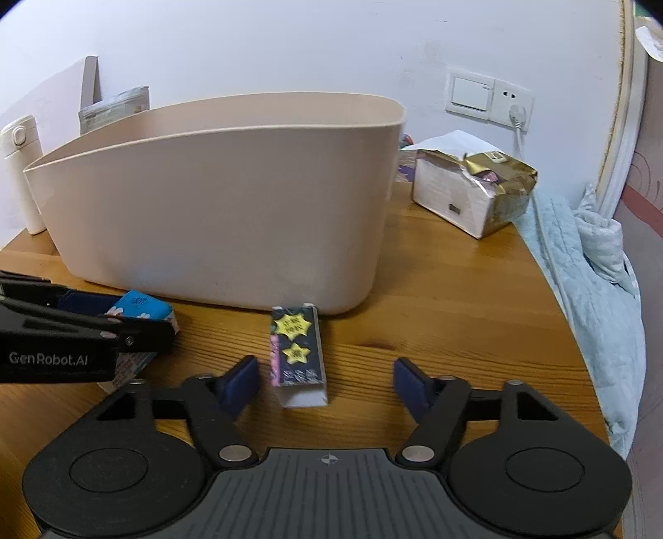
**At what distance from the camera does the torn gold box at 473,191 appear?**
273 millimetres

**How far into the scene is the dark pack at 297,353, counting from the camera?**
146 millimetres

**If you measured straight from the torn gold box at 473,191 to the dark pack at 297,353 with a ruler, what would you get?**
232 millimetres

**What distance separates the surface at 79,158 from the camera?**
120 millimetres

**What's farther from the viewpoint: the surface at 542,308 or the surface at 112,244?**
The surface at 542,308

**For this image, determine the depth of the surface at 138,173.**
125 millimetres

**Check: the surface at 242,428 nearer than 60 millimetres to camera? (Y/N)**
N

